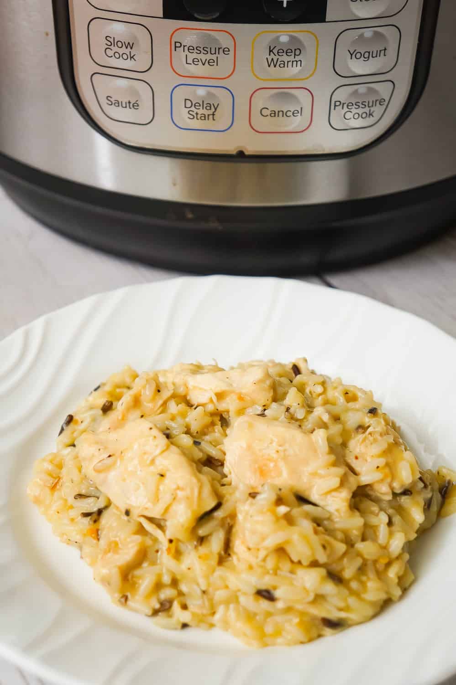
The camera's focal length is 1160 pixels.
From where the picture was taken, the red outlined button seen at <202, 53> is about 0.448 m away.
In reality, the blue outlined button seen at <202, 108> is 0.025 m wide.
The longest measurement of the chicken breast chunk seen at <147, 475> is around 0.046 m.
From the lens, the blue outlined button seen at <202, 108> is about 0.460 m away.
